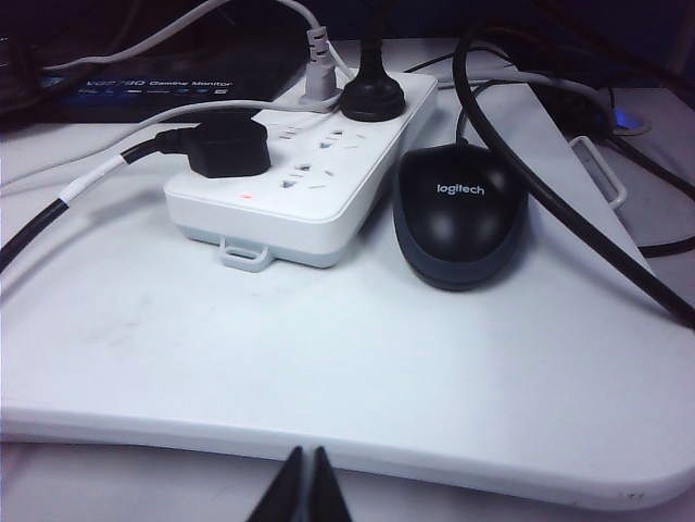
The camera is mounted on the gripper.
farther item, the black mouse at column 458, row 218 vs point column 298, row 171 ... point column 298, row 171
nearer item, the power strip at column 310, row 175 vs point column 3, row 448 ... point column 3, row 448
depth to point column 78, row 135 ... 33 centimetres
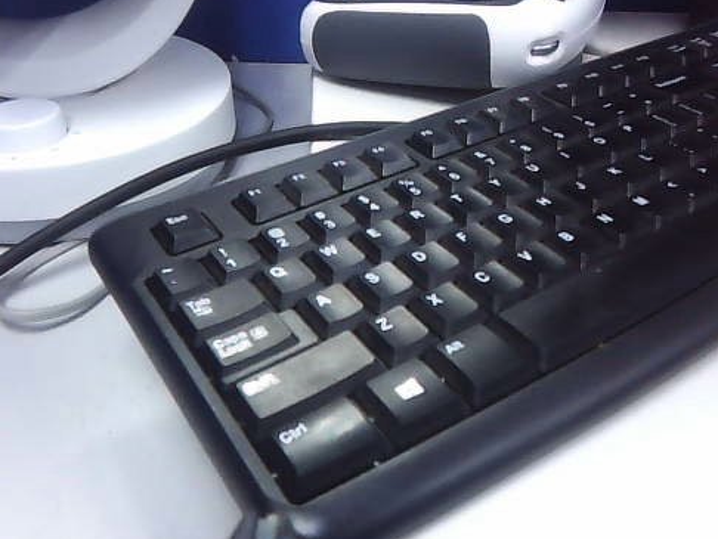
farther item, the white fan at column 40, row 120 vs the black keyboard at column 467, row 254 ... the white fan
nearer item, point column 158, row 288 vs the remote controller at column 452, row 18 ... point column 158, row 288
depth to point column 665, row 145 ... 28 centimetres
